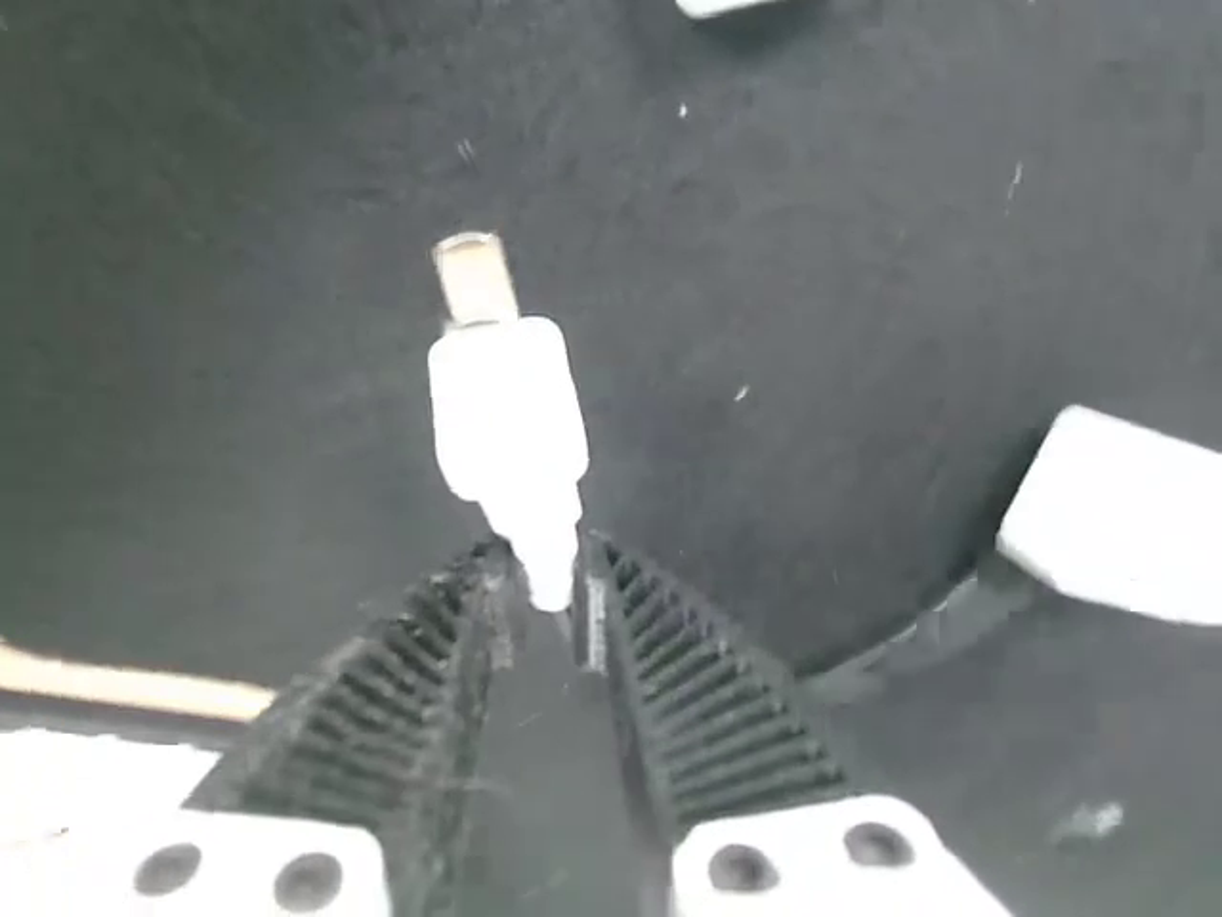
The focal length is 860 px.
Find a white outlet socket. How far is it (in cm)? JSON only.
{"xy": [1129, 518], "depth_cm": 16.6}
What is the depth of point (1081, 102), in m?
0.15
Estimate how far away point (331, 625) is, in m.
0.18
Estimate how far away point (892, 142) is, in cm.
15.3
